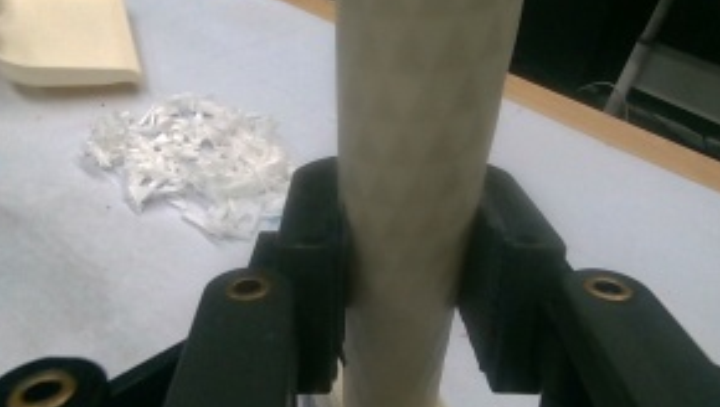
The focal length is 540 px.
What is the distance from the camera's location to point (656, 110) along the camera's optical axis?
1.627 m

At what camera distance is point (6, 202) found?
0.311 meters

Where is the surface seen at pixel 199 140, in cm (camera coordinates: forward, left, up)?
(38.0, 11.3, 4.5)

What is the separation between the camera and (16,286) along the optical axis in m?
0.268

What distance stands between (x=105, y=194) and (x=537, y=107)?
0.392m

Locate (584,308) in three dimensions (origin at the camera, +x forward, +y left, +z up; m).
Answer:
(0.067, -0.028, -0.013)

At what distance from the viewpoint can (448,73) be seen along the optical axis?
6.6 centimetres

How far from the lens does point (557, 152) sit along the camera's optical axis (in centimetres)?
43.3

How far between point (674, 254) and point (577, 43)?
59.06 inches

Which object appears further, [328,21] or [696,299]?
[328,21]

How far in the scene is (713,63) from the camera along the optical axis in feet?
4.701

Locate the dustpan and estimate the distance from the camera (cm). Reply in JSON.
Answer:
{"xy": [63, 23], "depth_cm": 45.8}

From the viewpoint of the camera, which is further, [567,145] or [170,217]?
[567,145]

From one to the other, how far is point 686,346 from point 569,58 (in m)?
1.839

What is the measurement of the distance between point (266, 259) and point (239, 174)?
28.2 cm

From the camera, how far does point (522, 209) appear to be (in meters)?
0.086

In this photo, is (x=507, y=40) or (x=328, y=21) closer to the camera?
(x=507, y=40)

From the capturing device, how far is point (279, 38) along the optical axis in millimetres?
535
